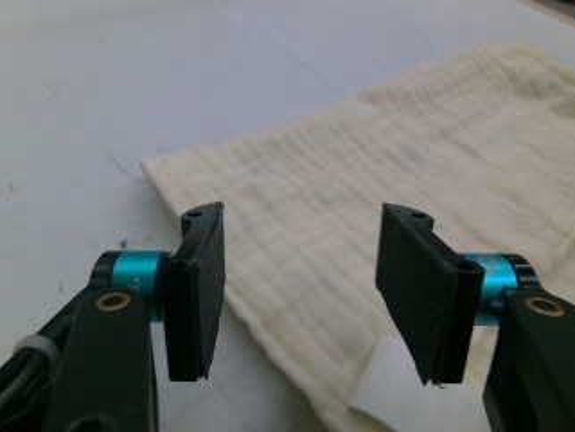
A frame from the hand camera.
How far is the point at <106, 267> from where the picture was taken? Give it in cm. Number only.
7.7
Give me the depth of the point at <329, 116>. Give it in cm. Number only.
23.2
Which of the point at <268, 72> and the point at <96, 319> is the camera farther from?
point at <268, 72>
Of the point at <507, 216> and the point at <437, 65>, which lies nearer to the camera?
point at <507, 216>
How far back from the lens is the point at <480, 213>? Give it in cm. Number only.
20.1
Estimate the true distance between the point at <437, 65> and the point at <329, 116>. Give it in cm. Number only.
11.6
